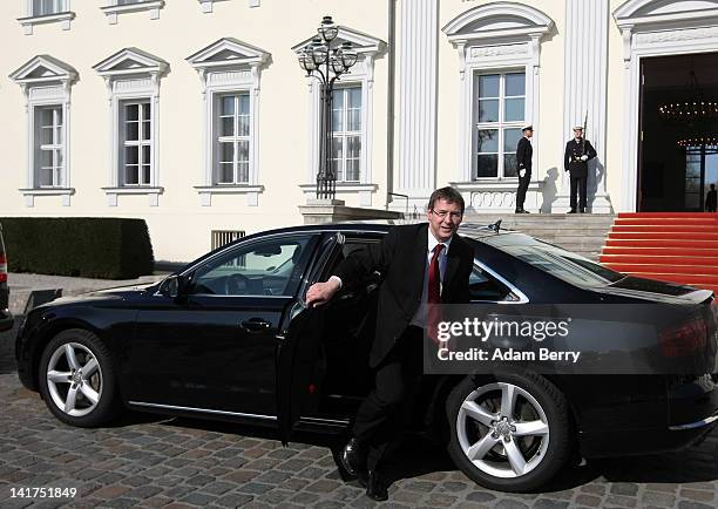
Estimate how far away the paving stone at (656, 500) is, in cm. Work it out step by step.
Opposite edges: (637, 502), (676, 501)
Real size ≈ 20.8 cm
Size in pixels = √((676 - 637)² + (502 - 501)²) = 39 px
Focal length ≈ 730 px
Distance from the camera = focal length · real size / size in pixels = 730 · 20.8 / 39 = 389.3 cm
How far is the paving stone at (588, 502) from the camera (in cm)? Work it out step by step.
Opposite edges: (574, 501), (601, 501)
Real size ≈ 14.2 cm
Size in pixels = 601 - 574 = 27 px
Distance from the camera = focal length · real size / size in pixels = 730 · 14.2 / 27 = 383.9 cm
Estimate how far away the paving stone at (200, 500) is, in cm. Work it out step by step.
Opposite edges: (178, 501), (217, 501)
Real size ≈ 21.4 cm
Size in pixels = 217 - 178 = 39 px
Distance from the camera = focal length · real size / size in pixels = 730 · 21.4 / 39 = 400.6 cm
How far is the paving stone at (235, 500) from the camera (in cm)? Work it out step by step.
Opposite edges: (216, 501), (253, 501)
Real size ≈ 19.5 cm
Size in pixels = 253 - 216 = 37 px
Distance from the camera = focal length · real size / size in pixels = 730 · 19.5 / 37 = 384.7 cm
